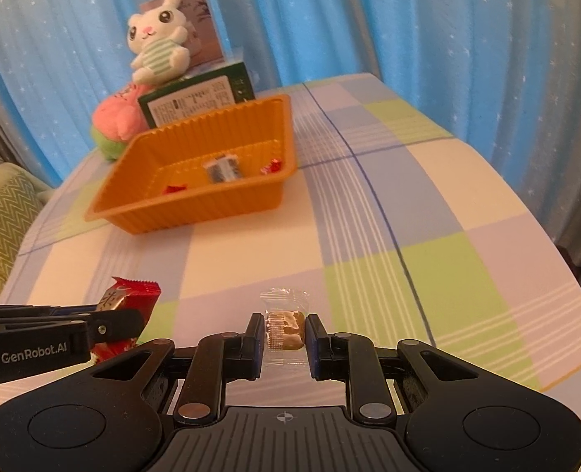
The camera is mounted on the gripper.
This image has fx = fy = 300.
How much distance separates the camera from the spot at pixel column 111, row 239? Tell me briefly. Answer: The spot at pixel column 111, row 239 sits about 15 inches away.
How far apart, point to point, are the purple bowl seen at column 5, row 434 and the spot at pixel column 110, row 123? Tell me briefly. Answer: I don't see any purple bowl in this image.
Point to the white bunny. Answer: column 156, row 44
